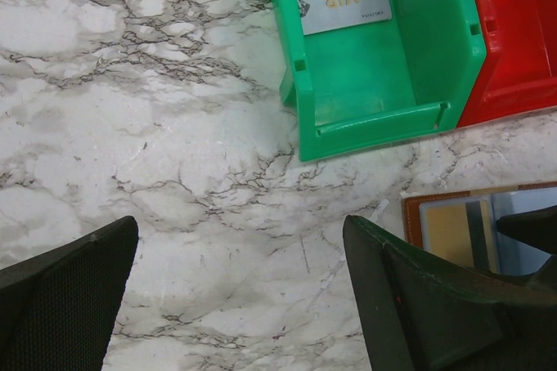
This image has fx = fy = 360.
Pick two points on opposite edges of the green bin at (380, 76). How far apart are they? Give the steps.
Real span ≈ 12.4 cm
Opposite edges: (287, 69), (480, 28)
Apparent span = √((480 − 287)² + (69 − 28)²) = 197 px
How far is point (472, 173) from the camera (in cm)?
29.5
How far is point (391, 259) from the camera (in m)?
0.099
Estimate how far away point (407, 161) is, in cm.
29.4
